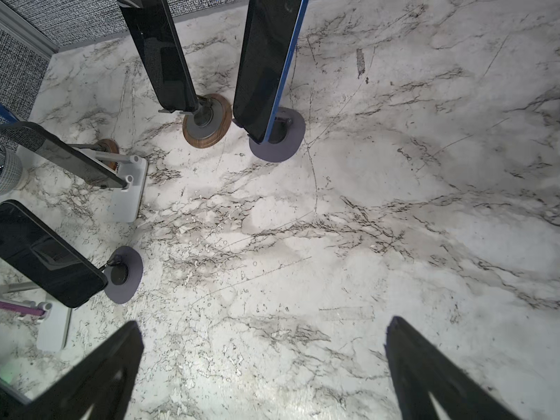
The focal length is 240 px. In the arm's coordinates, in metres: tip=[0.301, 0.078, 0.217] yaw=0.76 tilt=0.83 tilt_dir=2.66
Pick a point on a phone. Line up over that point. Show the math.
Phone: at (10, 232)
Spot straight below the gripper: (311, 299)
Gap right in the image: about -0.332 m
Gap up in the image: about 0.073 m
Image right, in the arm's axes = (cos(yaw), sin(yaw)) = (cos(0.76), sin(0.76)) = (0.725, 0.689)
Image up, in the arm's axes = (-sin(yaw), cos(yaw)) = (-0.689, 0.725)
Move = gap right * image right + gap up * image up = -0.332 * (0.725, 0.689) + 0.073 * (-0.689, 0.725) = (-0.291, -0.176) m
New position = tip + move = (0.301, 0.078) + (-0.291, -0.176) = (0.010, -0.098) m
Length of the move = sqrt((-0.291)^2 + (-0.176)^2) = 0.340 m
Lined up before the move (within 0.02 m)? 0.340 >= 0.02, so no
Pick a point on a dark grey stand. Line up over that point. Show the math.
Dark grey stand: at (280, 146)
Spot straight below the gripper: (311, 299)
Gap right in the image: about -0.028 m
Gap up in the image: about 0.193 m
Image right, in the arm's axes = (cos(yaw), sin(yaw)) = (cos(0.76), sin(0.76)) = (0.725, 0.689)
Image up, in the arm's axes = (-sin(yaw), cos(yaw)) = (-0.689, 0.725)
Move = gap right * image right + gap up * image up = -0.028 * (0.725, 0.689) + 0.193 * (-0.689, 0.725) = (-0.153, 0.121) m
New position = tip + move = (0.301, 0.078) + (-0.153, 0.121) = (0.148, 0.199) m
Length of the move = sqrt((-0.153)^2 + 0.121^2) = 0.195 m
Lined up before the move (within 0.02 m)? 0.195 >= 0.02, so no
